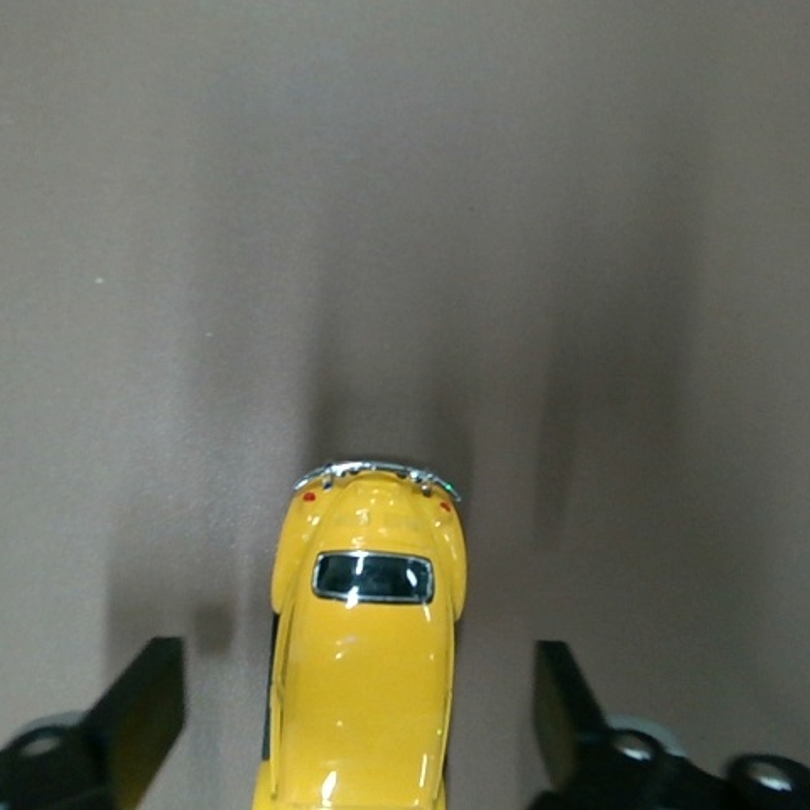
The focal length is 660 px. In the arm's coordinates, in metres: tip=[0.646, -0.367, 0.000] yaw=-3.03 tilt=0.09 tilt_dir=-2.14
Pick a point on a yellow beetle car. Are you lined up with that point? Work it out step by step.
Yellow beetle car: pixel (361, 650)
Where the gripper would land: (360, 659)
Offset right in the image ≈ 0.000 m
Offset up in the image ≈ 0.013 m
Image right, in the arm's axes = (cos(yaw), sin(yaw)) = (cos(-3.03), sin(-3.03)) = (-0.994, -0.111)
Image up, in the arm's axes = (-sin(yaw), cos(yaw)) = (0.111, -0.994)
Move = offset right · image right + offset up · image up = 0.000 · (-0.994, -0.111) + 0.013 · (0.111, -0.994) = (0.001, -0.013) m
Target = tip + move = (0.646, -0.367) + (0.001, -0.013) = (0.647, -0.380) m
Length of the move = √(0.001² + (-0.013)²) = 0.013 m
Lined up (within 0.02 m)? 0.013 < 0.02, so yes
